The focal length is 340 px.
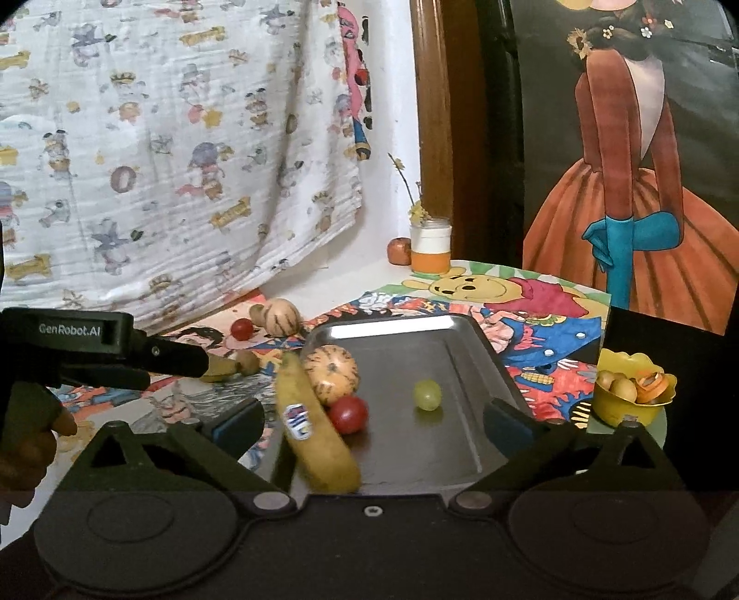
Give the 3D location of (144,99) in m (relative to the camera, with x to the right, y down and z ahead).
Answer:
(-0.295, -0.283, 0.305)

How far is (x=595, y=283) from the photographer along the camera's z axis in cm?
71.8

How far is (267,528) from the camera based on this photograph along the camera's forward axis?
4.7cm

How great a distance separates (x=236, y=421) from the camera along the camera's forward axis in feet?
0.33

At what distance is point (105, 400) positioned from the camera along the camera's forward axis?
0.964 feet

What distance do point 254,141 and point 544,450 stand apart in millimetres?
526

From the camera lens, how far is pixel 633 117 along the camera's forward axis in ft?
1.66

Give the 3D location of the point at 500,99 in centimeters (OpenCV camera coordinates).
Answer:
(32.5, -55.8, 71.0)

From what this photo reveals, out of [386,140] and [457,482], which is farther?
[386,140]

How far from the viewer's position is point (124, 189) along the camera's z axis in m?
0.33

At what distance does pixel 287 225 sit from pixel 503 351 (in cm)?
39.1

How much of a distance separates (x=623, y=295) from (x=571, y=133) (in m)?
0.41

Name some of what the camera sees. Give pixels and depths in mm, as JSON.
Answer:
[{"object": "tray", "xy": [467, 443], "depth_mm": 246}]

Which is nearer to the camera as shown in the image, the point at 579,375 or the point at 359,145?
the point at 579,375

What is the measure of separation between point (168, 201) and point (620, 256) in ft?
2.93

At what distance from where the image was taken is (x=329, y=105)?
53.5 cm

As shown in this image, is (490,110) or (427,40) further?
(490,110)

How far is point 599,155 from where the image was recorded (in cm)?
60.3
